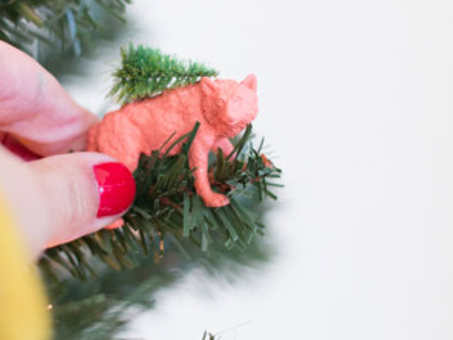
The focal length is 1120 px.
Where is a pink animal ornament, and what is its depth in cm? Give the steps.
Pixel: (178, 121)
Endpoints: (87, 144), (257, 111)
Size in the image = sqrt((257 - 87)^2 + (144 - 111)^2) = 173 px
Physical size: about 5.5 cm
Distance = focal length * physical size / size in the image = 1120 * 5.5 / 173 = 35.6 cm
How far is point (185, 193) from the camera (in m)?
0.341
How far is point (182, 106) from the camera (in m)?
0.356
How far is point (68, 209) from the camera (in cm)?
31.7
